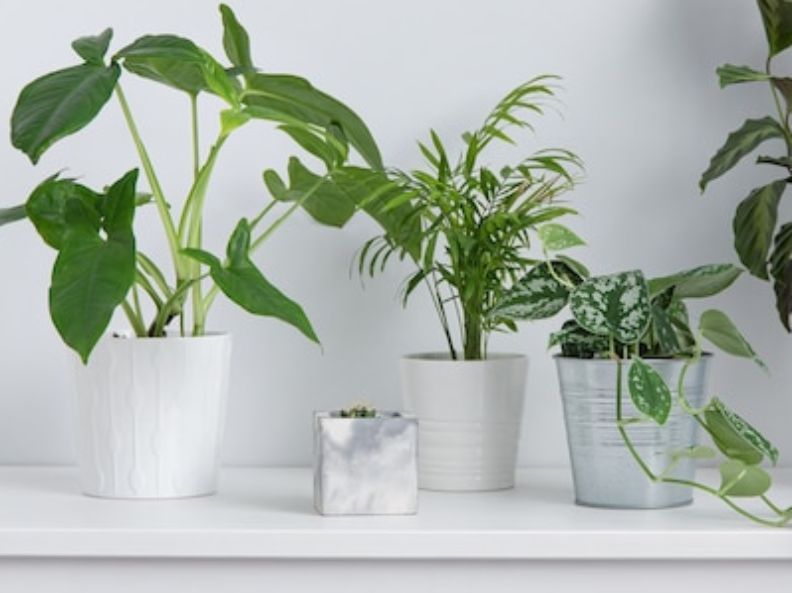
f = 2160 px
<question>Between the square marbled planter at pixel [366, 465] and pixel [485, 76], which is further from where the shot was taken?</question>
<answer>pixel [485, 76]</answer>
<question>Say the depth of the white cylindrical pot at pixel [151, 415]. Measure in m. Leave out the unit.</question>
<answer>1.88</answer>
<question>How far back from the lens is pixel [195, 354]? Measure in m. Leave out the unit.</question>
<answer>1.90</answer>
